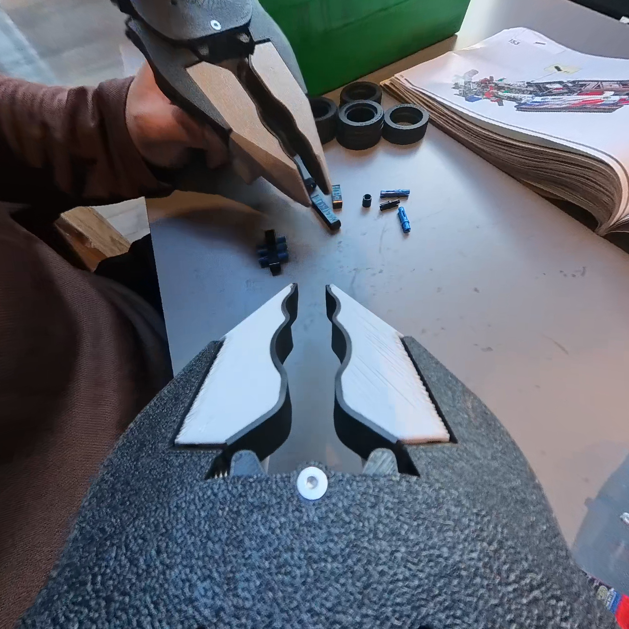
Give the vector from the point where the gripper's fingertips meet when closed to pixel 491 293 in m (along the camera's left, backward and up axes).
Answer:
(-0.121, -0.027, 0.001)

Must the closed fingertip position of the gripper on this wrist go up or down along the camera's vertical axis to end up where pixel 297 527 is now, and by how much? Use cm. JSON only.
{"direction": "down", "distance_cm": 5.1}

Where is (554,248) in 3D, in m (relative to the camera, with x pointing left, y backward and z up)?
(-0.173, -0.190, 0.048)

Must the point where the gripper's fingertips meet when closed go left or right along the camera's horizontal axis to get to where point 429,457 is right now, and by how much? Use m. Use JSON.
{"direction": "right", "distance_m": 0.027}

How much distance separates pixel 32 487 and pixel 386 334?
0.193m

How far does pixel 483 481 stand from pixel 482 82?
36.7cm

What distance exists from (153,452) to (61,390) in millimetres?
155

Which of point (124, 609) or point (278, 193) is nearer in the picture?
point (124, 609)

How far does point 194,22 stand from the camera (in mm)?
154

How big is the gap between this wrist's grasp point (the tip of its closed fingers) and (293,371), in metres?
0.055

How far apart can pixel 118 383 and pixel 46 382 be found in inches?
1.43

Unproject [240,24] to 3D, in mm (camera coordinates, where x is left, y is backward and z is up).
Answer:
(46, -165, 181)

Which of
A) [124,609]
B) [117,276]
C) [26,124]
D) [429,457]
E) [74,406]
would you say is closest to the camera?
[124,609]

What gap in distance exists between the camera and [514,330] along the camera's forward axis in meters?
0.167

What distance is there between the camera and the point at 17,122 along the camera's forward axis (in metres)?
0.214

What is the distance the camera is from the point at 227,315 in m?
0.191

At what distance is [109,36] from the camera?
7.231ft

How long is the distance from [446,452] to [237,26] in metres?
0.248

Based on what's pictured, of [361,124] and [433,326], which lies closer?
[433,326]

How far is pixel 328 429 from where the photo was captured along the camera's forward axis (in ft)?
0.500

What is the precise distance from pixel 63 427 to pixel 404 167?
31.5cm

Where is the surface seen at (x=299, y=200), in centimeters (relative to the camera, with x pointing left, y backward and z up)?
(1.0, -18.5, 8.0)

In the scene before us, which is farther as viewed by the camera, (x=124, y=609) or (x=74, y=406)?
(x=74, y=406)

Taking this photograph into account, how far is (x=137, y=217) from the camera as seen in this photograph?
1223mm

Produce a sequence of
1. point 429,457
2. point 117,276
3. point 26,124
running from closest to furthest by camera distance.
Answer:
point 429,457
point 26,124
point 117,276

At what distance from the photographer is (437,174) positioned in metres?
0.233

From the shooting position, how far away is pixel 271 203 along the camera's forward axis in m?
0.236
